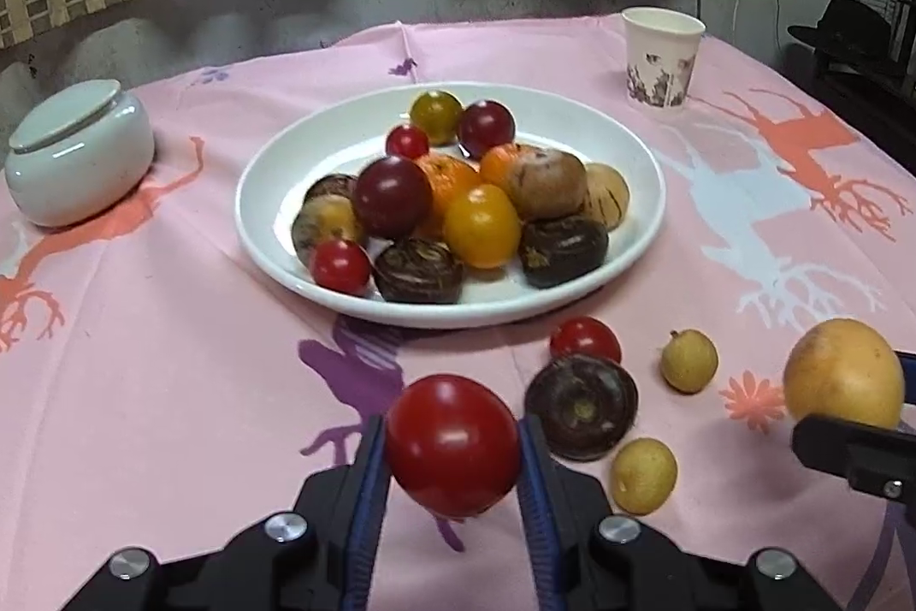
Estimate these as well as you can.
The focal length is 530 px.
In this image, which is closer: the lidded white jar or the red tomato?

red tomato

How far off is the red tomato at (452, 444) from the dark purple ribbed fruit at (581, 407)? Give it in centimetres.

9.9

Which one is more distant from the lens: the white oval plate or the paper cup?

paper cup

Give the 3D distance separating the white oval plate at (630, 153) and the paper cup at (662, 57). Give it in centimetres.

12.7

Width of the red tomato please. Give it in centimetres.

3.1

